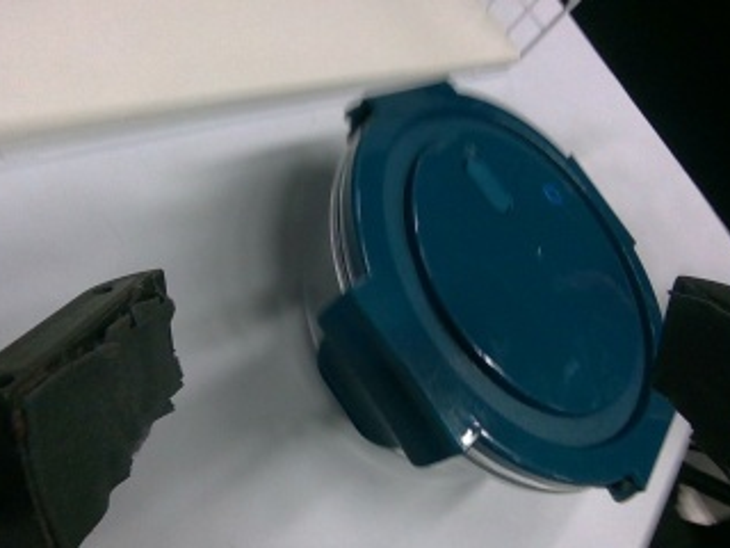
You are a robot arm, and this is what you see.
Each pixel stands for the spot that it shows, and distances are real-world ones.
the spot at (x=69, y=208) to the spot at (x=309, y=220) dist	9.1 cm
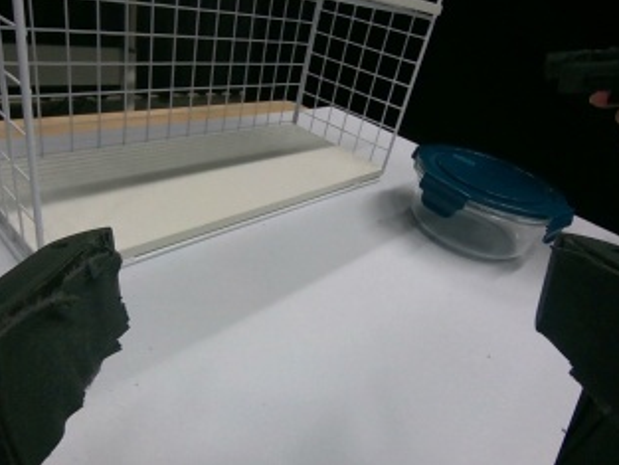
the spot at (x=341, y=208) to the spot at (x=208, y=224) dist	15.6 cm
